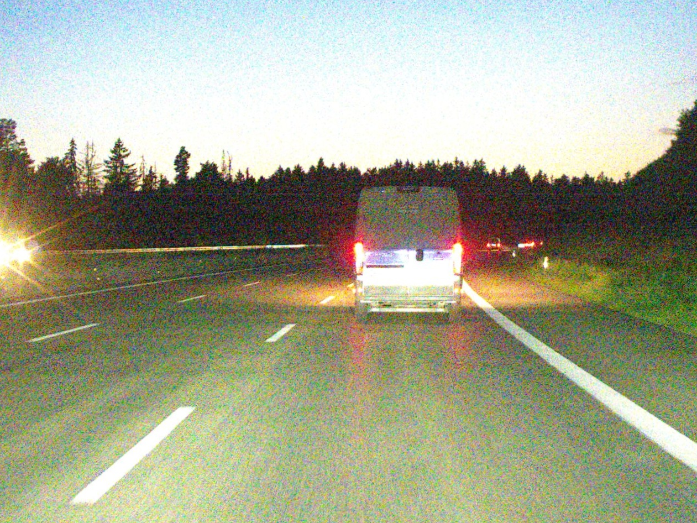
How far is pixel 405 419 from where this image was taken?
52.4 ft

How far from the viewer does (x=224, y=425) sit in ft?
50.9

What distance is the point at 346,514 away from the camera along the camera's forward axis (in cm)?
1056

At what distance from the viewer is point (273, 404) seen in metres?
17.4

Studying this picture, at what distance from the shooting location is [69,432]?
49.2 ft

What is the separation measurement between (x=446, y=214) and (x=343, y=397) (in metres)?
15.5

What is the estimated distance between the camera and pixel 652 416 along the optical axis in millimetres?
16656

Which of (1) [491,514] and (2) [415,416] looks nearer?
(1) [491,514]

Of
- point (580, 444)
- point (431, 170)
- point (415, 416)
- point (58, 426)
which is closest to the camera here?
point (580, 444)

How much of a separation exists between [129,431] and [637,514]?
5.41 m

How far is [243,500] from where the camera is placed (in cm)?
1116

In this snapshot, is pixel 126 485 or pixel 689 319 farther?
pixel 689 319

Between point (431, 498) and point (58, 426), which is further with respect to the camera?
point (58, 426)

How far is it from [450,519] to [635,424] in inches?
226

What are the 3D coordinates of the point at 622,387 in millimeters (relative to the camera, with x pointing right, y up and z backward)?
(2843, -1298, -19641)

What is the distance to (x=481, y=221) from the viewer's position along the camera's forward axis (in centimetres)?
3359

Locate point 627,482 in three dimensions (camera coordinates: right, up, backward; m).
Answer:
(1.78, -1.40, -12.04)

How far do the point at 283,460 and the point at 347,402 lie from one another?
15.8 feet

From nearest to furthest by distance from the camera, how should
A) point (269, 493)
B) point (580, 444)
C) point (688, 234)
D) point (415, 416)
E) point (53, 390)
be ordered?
point (269, 493)
point (580, 444)
point (415, 416)
point (53, 390)
point (688, 234)

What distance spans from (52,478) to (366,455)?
2.54 metres

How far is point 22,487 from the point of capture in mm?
11575

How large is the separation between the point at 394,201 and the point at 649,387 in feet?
47.1

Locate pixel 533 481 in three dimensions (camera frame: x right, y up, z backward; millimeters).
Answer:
(1181, -1397, -12111)
